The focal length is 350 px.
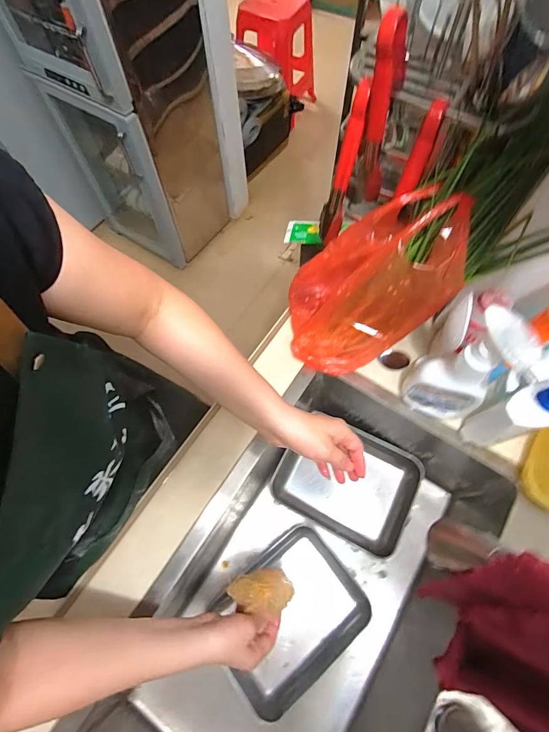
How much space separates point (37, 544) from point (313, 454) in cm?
26.7

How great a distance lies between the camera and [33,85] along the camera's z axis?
1163 mm

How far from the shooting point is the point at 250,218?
1.847 metres

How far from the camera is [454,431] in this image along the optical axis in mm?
567

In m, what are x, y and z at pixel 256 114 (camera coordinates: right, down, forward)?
(-0.084, -1.178, 1.661)

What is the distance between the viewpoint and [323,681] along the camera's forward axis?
622 mm

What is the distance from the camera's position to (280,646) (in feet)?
2.165

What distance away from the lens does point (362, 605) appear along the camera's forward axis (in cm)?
61.5

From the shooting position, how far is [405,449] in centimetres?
68.6

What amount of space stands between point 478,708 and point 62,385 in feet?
1.999

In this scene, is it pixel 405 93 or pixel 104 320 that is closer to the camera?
pixel 104 320

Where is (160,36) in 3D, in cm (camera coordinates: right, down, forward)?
(-52.5, -152.2, 163.7)

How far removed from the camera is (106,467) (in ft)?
1.141

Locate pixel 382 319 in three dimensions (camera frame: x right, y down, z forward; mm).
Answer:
(158, -68, 520)

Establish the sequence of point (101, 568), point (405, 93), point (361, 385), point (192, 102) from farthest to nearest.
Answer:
point (192, 102), point (361, 385), point (101, 568), point (405, 93)

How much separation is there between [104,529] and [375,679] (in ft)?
1.711

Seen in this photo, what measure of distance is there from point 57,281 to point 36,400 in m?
0.092

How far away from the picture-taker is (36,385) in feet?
0.818

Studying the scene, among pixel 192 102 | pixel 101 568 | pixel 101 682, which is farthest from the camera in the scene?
pixel 192 102

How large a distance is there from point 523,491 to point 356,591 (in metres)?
0.326

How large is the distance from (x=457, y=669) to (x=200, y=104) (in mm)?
1988

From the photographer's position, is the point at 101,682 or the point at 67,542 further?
the point at 101,682

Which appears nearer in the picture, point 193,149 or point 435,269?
point 435,269
